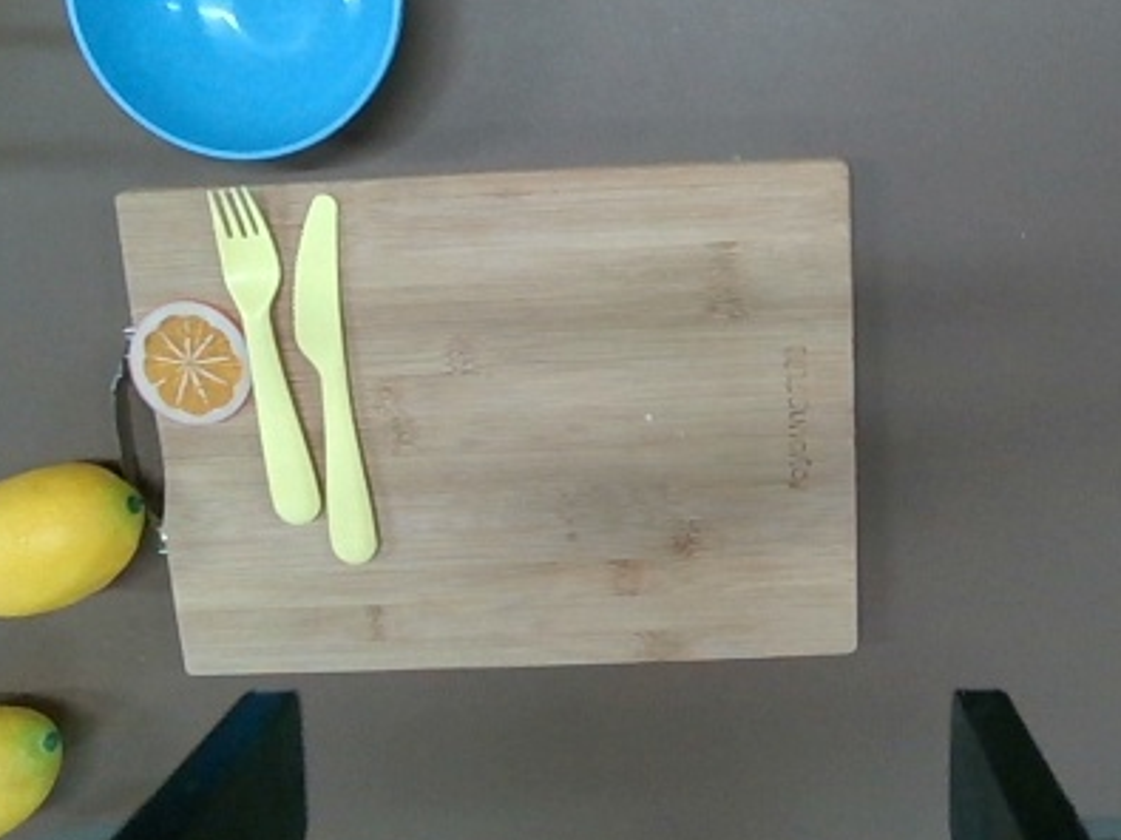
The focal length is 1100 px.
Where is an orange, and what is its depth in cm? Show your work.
Position in the image: (188, 356)
Edges: (190, 302), (190, 421)
Size in the image = 421 - 302 = 119 px
Actual size ~ 5.5 cm
Distance = focal length * actual size / size in the image = 1100 * 5.5 / 119 = 50.8 cm
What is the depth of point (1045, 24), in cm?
49.0
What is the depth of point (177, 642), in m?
0.54
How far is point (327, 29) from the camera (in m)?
0.48
